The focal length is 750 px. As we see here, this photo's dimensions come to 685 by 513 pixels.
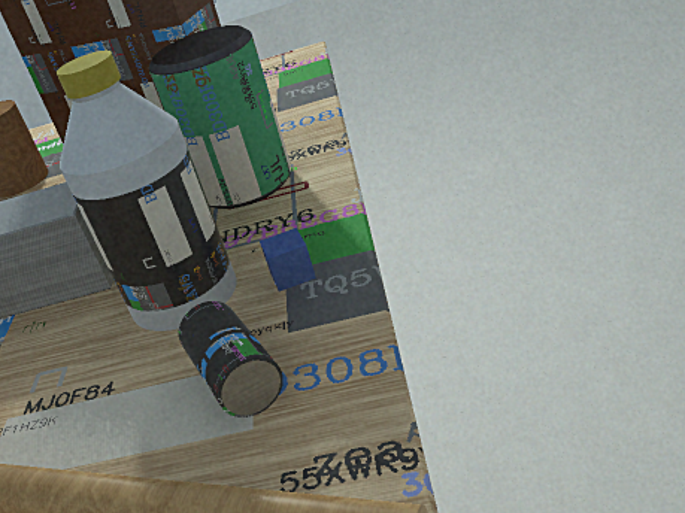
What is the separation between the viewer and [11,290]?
0.477 m

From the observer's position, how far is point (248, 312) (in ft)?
1.404

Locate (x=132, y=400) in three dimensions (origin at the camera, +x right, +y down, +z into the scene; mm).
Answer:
(-111, 76, 384)

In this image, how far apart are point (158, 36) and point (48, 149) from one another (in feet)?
0.853

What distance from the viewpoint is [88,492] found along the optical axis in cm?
30.0

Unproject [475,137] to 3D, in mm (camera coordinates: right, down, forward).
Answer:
(436, -396, 2634)

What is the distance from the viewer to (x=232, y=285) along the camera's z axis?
448mm

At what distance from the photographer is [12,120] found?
25.78 inches

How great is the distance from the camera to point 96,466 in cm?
34.8

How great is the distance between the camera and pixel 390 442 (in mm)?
323

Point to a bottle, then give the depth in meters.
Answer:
(141, 197), 0.386 meters

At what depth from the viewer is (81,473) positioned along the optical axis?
0.312 meters

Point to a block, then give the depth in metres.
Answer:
(288,260), 0.430 metres
